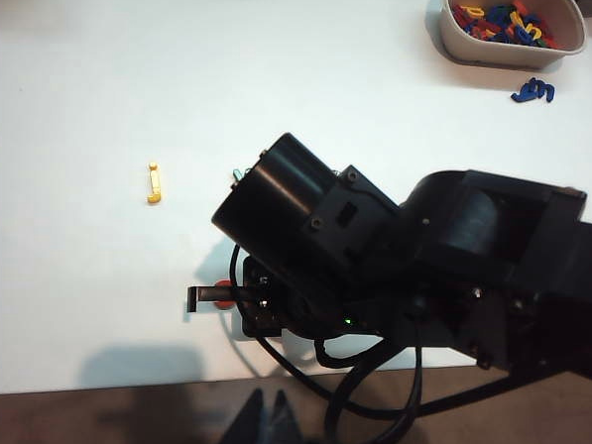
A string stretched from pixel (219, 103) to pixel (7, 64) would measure 20.9 cm.
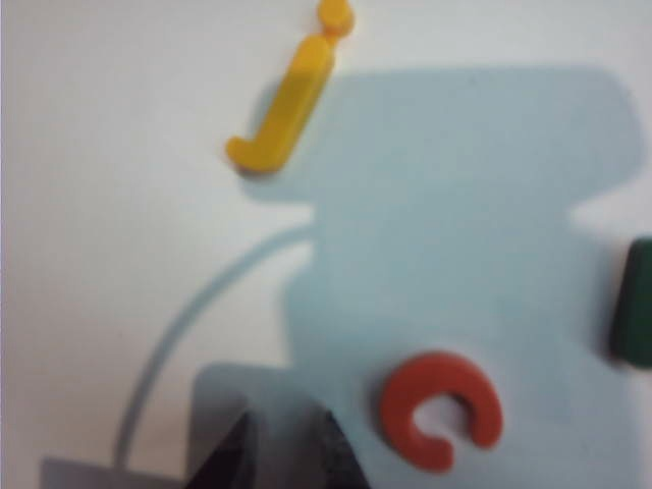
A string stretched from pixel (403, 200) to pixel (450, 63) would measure 2.7 cm.
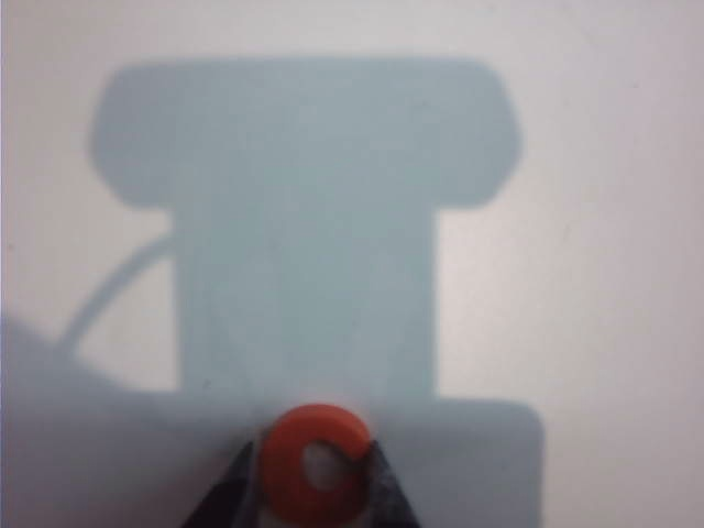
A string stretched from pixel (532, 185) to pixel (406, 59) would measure 3.1 cm.
